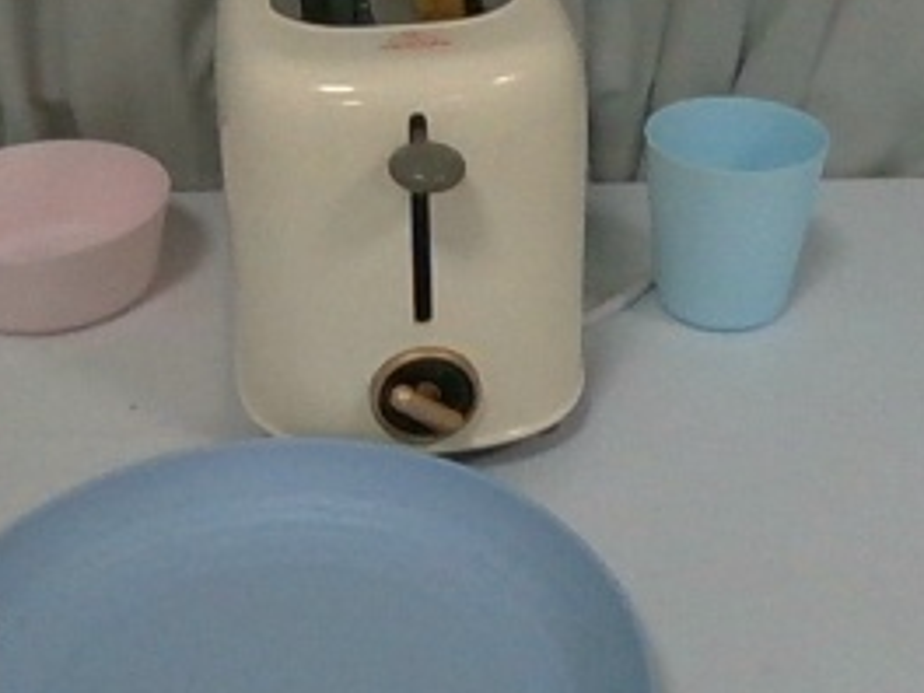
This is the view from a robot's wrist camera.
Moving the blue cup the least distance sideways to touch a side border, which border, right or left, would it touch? Right.
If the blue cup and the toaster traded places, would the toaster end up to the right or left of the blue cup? Right.
